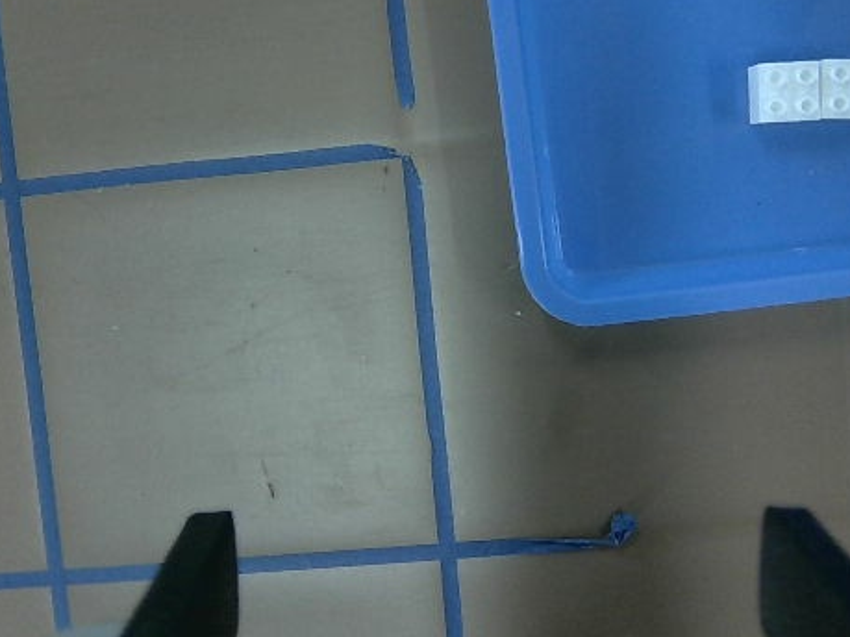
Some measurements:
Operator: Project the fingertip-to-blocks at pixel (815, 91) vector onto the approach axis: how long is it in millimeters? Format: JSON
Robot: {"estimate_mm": 311}
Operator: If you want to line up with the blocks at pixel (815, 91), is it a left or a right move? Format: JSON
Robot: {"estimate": "right"}
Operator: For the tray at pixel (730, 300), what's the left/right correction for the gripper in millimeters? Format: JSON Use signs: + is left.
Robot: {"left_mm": -145}
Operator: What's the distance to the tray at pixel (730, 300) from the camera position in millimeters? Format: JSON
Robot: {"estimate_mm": 459}
